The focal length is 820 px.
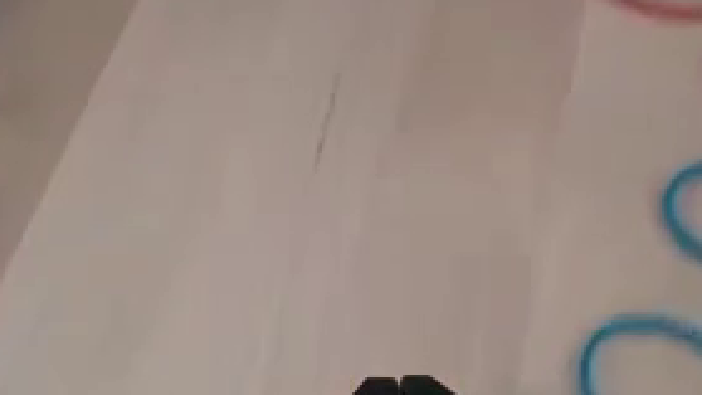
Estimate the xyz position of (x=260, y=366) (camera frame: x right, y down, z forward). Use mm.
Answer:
(-23, 43, 204)

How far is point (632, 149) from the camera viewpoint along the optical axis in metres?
0.24

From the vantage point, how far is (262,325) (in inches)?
8.27

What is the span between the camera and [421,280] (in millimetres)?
216

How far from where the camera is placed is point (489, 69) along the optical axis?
0.832ft

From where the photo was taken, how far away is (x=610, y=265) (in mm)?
218

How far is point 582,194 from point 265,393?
0.336ft

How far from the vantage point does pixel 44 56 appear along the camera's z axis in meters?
0.26

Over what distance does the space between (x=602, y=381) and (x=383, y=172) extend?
0.08m

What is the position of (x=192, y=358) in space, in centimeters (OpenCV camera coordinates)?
(-4.1, 4.1, 20.5)

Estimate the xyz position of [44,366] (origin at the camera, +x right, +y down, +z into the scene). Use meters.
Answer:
(-0.080, 0.044, 0.205)

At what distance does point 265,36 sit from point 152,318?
0.10 metres

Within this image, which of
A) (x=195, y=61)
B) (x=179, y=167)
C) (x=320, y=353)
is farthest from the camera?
(x=195, y=61)

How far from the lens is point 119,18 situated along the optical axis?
0.27 metres

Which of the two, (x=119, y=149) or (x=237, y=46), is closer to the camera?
(x=119, y=149)

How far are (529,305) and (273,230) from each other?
7.1cm

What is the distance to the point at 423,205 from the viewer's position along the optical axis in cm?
22.9

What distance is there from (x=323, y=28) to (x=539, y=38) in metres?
0.07

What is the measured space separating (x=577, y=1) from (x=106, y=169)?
155 mm

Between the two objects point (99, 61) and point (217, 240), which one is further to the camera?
point (99, 61)

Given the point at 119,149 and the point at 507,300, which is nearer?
the point at 507,300

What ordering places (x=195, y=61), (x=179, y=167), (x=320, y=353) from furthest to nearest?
(x=195, y=61) > (x=179, y=167) > (x=320, y=353)

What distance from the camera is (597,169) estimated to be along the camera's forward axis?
0.23 metres
